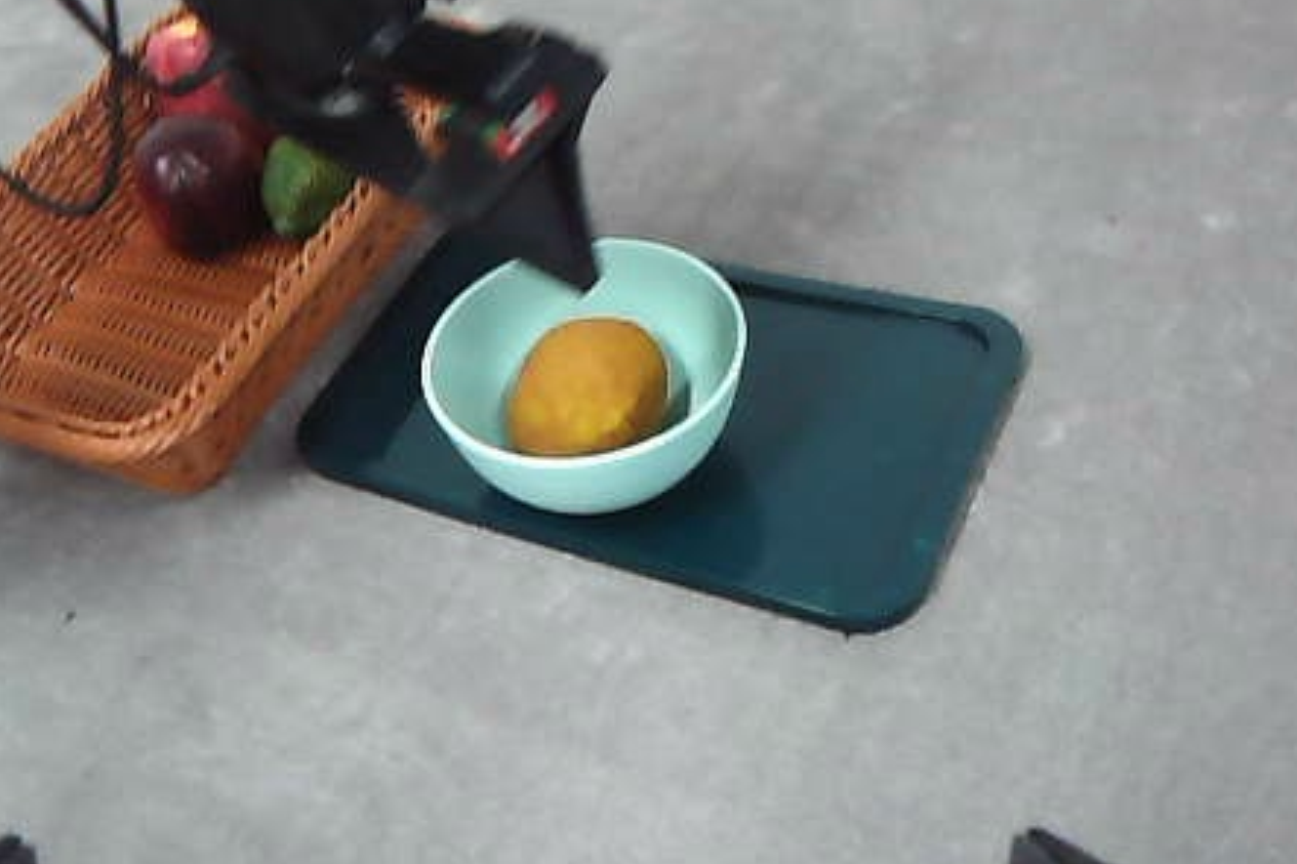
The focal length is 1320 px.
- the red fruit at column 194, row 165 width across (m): 0.06
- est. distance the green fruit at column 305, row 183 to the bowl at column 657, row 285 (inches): 7
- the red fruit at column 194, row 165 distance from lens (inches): 23
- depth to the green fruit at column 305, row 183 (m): 0.59
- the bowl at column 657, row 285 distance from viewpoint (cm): 52
